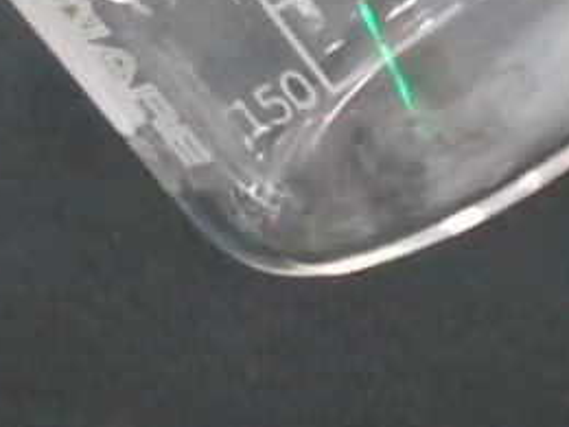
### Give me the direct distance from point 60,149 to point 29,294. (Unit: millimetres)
54 mm

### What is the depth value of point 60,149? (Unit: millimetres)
329 mm

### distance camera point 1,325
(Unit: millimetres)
279 mm

